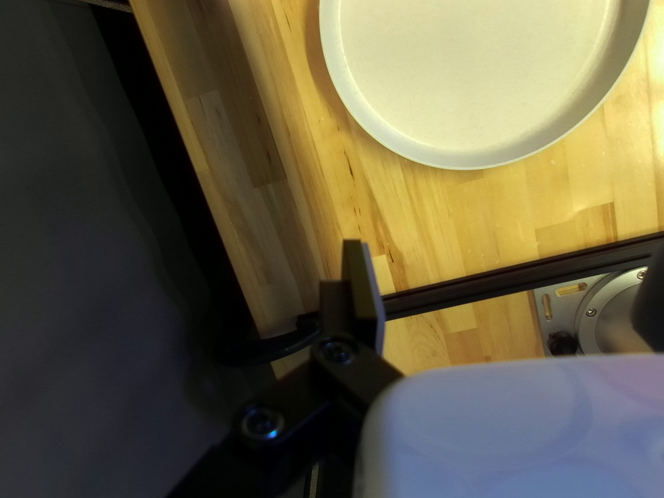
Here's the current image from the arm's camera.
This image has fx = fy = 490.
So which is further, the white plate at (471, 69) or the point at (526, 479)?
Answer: the white plate at (471, 69)
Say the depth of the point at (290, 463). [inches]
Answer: 3.8 inches
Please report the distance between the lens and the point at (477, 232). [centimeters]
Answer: 47.6 centimeters
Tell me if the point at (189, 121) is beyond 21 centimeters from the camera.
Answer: yes
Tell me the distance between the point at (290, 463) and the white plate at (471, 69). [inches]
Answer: 15.9 inches
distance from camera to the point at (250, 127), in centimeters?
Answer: 45.1 centimeters
